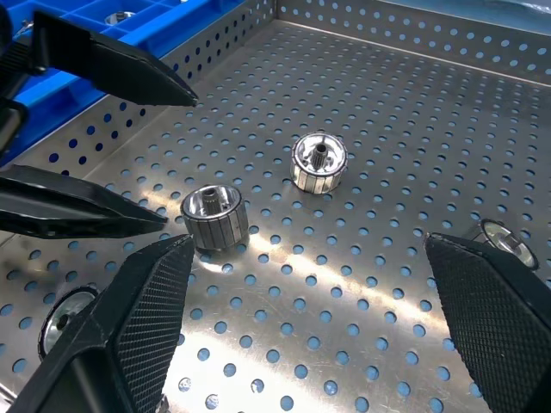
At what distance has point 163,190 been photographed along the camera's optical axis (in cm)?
25.4

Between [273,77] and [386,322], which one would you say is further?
[273,77]

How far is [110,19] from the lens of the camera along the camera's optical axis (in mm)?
367

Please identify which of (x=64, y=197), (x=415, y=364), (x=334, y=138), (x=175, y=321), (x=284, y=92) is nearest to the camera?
(x=175, y=321)

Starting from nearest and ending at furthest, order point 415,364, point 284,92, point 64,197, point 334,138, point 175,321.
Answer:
point 175,321 < point 64,197 < point 415,364 < point 334,138 < point 284,92

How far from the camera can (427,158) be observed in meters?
0.29

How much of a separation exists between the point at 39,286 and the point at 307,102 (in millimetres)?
267

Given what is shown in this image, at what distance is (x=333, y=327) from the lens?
19.9 cm

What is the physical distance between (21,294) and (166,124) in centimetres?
17.2

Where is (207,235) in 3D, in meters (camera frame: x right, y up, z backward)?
(-0.038, -0.019, -0.212)

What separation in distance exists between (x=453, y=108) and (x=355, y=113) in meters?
0.10

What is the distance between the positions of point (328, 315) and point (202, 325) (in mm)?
75

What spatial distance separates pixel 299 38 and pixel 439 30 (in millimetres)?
159

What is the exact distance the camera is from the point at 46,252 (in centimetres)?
21.8

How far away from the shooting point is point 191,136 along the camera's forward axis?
295mm

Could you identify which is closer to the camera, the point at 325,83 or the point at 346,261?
the point at 346,261

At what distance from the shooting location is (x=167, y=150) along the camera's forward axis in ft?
0.93

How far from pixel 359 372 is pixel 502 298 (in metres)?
0.14

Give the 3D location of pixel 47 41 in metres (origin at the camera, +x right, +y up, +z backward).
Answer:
(-0.099, 0.073, -0.152)

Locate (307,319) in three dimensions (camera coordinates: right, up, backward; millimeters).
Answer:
(24, -69, -202)

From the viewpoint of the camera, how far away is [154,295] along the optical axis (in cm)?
7.3

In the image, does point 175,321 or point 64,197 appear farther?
point 64,197

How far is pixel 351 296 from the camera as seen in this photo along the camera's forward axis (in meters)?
0.21
